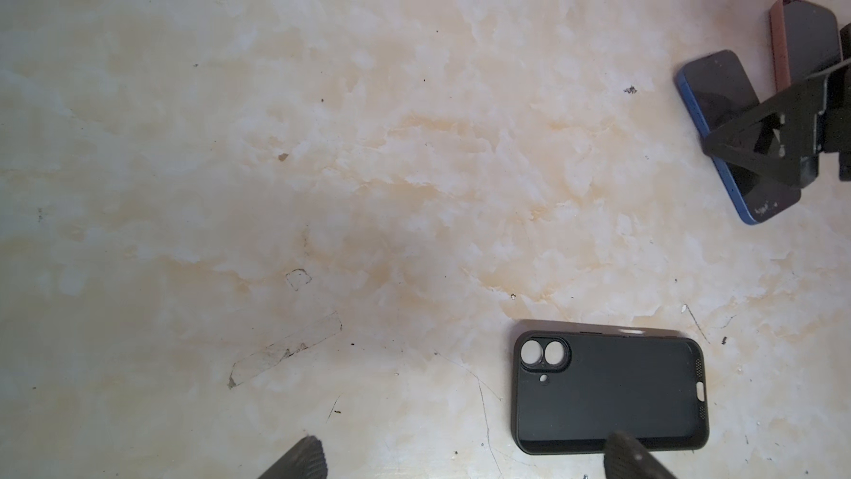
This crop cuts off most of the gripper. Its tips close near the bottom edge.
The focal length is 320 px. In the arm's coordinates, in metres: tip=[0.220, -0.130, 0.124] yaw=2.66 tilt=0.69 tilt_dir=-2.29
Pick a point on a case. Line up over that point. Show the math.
Case: at (612, 393)
Where the gripper would land: (425, 399)
Error right in the image ≈ 0.132 m
Error up in the image ≈ -0.001 m
Image right, in the arm's axes = (cos(yaw), sin(yaw)) = (cos(2.66), sin(2.66)) = (-0.886, 0.463)
Image up, in the arm's axes = (-sin(yaw), cos(yaw)) = (-0.463, -0.886)
Move = error right × image right + error up × image up = 0.132 × (-0.886, 0.463) + (-0.001) × (-0.463, -0.886) = (-0.116, 0.062) m
Goal = tip + move = (0.220, -0.130) + (-0.116, 0.062) = (0.104, -0.068) m
Distance to move = √((-0.116)² + 0.062²) = 0.132 m
Lined up to begin with (within 0.02 m)? 0.132 ≥ 0.02, so no
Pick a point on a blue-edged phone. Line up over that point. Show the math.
Blue-edged phone: at (714, 84)
Where the gripper would land: (425, 399)
Error right in the image ≈ 0.250 m
Error up in the image ≈ 0.241 m
Image right, in the arm's axes = (cos(yaw), sin(yaw)) = (cos(2.66), sin(2.66)) = (-0.886, 0.463)
Image up, in the arm's axes = (-sin(yaw), cos(yaw)) = (-0.463, -0.886)
Move = error right × image right + error up × image up = 0.250 × (-0.886, 0.463) + 0.241 × (-0.463, -0.886) = (-0.333, -0.098) m
Goal = tip + move = (0.220, -0.130) + (-0.333, -0.098) = (-0.113, -0.228) m
Distance to move = √((-0.333)² + (-0.098)²) = 0.347 m
Lined up to begin with (within 0.02 m)? 0.347 ≥ 0.02, so no
